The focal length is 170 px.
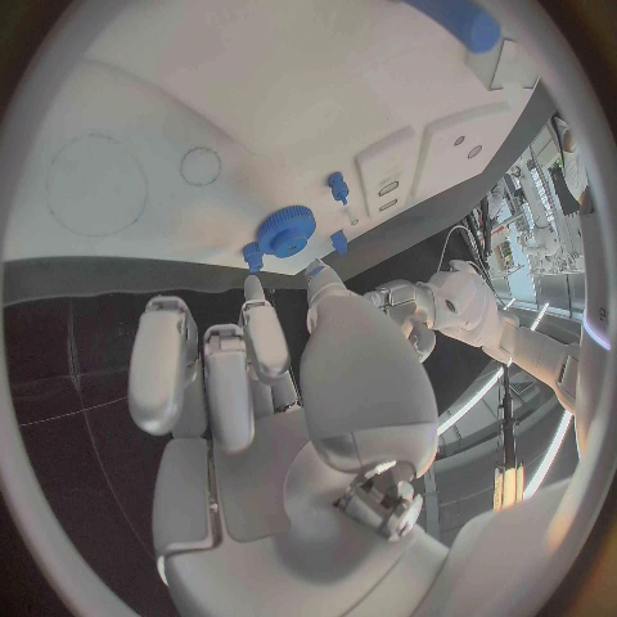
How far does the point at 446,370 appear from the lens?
39.81 inches

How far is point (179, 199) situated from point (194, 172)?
0.067 ft

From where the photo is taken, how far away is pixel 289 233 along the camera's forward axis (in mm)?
151

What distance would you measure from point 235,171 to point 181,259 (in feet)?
0.31

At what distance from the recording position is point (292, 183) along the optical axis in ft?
0.39

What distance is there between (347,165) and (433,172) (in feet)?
0.40

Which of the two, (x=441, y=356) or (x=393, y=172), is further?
(x=441, y=356)

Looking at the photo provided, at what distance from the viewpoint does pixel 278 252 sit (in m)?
0.17

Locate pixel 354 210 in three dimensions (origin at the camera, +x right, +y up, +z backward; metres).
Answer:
(0.062, 0.094, -0.190)

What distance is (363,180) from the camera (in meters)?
0.13

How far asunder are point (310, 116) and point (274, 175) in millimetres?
44

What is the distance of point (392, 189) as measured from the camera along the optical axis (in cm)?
15.4

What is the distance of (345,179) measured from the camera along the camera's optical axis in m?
0.13

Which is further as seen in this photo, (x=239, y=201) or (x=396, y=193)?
(x=396, y=193)

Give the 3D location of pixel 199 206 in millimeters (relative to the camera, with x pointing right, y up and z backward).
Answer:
(-70, 55, -98)

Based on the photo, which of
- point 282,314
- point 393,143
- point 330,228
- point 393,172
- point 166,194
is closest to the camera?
point 166,194

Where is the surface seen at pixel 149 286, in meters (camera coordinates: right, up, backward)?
(-0.168, 0.019, -0.146)

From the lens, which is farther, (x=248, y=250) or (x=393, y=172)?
(x=248, y=250)

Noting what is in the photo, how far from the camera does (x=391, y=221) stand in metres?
0.26

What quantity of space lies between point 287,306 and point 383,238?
2.442 feet

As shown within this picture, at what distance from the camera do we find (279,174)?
10.5 cm

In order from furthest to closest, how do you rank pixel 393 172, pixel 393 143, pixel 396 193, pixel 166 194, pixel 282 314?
pixel 282 314
pixel 396 193
pixel 393 172
pixel 393 143
pixel 166 194

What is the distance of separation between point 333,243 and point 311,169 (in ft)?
0.43
